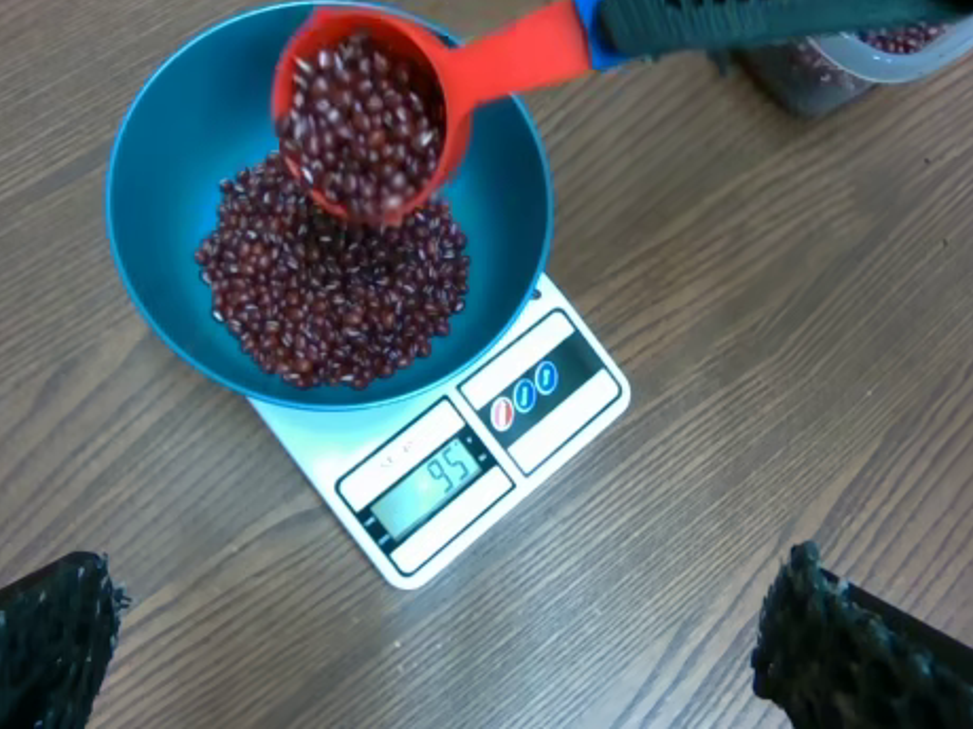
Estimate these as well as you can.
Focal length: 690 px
- remaining end effector advance to the white scale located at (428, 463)?
Options: 344 millimeters | 195 millimeters | 110 millimeters
- 195 millimeters
- If you want to line up with the red scoop, is it a left or a right move?
Options: left | right
- right
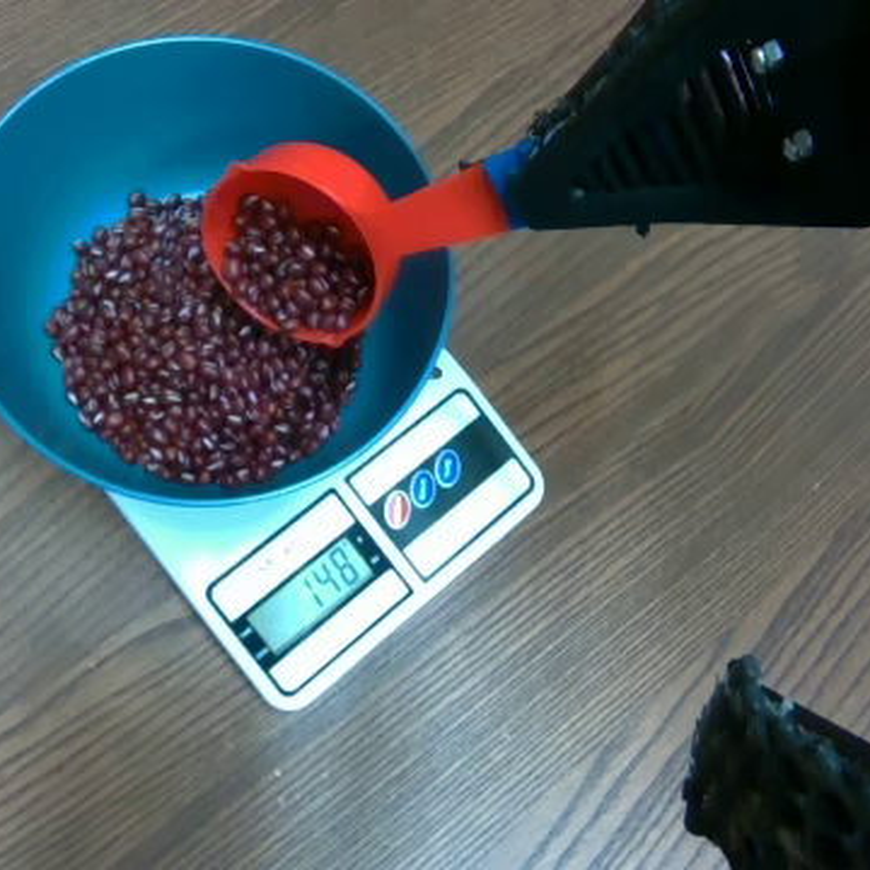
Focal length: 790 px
- remaining end effector advance to the red scoop?
Options: 557 millimeters | 304 millimeters | 1021 millimeters | 166 millimeters
- 166 millimeters
- If you want to line up with the white scale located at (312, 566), is it a left or a right move?
Options: right | left
- left
